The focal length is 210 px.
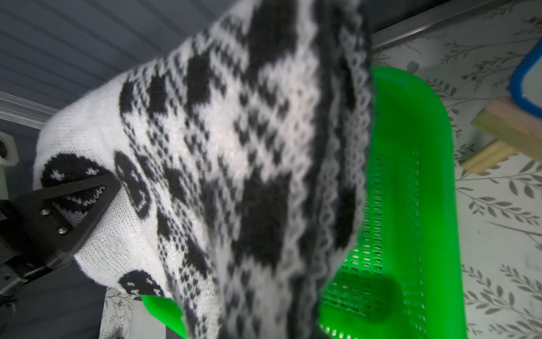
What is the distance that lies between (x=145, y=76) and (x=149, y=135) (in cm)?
2.9

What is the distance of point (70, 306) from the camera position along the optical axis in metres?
0.511

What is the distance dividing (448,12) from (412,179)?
0.206 meters

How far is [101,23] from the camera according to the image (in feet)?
0.877

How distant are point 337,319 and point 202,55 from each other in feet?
0.881

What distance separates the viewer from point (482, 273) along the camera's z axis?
7.47 inches

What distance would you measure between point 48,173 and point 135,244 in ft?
0.357

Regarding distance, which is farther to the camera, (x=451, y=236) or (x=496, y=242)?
(x=496, y=242)

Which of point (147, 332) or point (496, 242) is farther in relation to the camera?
point (147, 332)

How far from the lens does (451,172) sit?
0.138 metres

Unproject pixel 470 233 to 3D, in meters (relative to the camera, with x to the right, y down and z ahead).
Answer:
(0.189, 0.056, 0.198)

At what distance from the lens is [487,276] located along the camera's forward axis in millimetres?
188

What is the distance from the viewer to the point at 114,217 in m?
0.209

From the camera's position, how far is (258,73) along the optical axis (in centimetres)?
5.1

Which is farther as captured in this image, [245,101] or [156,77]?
[156,77]

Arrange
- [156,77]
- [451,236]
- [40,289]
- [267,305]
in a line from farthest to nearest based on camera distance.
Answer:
[40,289]
[451,236]
[156,77]
[267,305]

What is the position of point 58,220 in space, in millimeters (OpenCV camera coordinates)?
(-194, 43, 183)

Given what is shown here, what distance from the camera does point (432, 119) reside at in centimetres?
14.7

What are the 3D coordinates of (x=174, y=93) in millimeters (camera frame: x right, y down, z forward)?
(-39, -28, 81)

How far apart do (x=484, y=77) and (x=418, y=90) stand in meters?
0.126

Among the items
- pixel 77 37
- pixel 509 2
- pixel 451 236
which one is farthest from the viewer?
pixel 77 37

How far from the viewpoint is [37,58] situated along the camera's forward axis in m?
0.331

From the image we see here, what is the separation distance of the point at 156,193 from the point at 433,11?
0.342 meters
